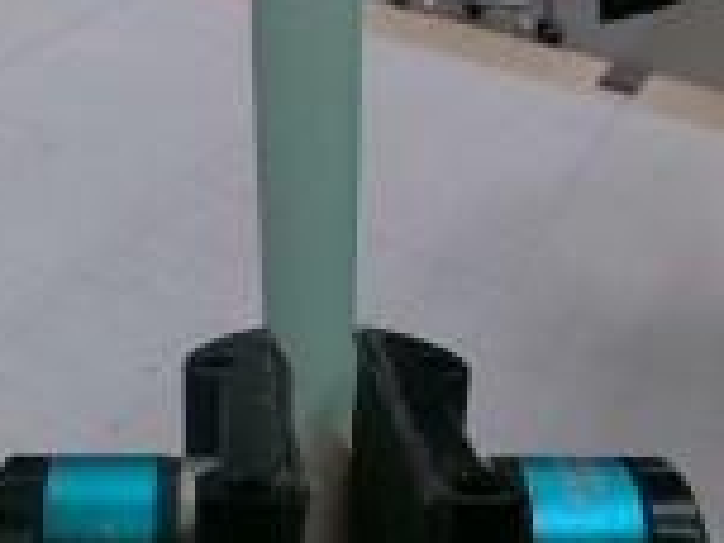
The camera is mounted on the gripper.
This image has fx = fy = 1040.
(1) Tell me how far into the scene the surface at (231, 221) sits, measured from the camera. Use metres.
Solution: About 0.378 metres.
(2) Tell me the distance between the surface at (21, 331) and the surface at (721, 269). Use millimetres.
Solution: About 255 millimetres apart.
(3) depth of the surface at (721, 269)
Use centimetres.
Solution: 40.4 centimetres.
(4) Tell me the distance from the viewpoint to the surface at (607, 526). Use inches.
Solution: Approximately 3.0 inches.
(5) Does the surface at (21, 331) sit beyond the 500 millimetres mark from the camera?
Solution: no
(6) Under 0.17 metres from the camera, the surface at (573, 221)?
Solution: no
